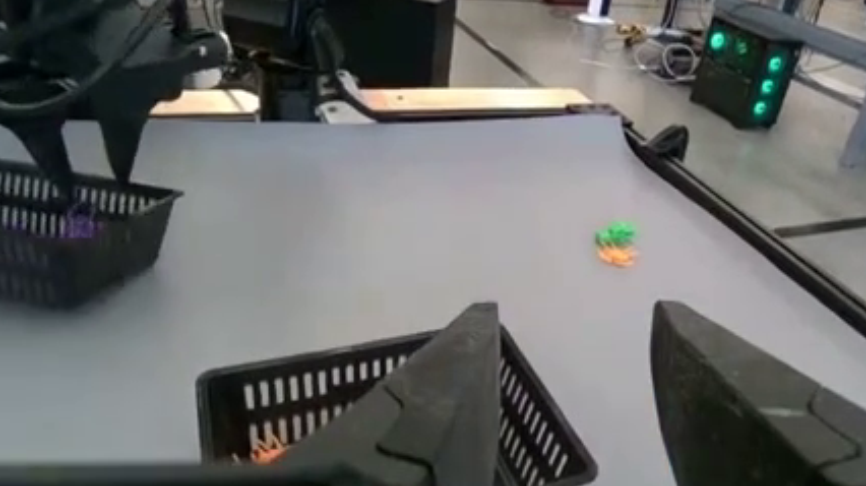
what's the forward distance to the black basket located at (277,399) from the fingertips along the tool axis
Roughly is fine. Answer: About 17 cm
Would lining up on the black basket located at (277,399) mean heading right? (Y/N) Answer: N
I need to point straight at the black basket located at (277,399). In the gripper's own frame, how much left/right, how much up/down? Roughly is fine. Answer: Left 13 cm, then down 14 cm
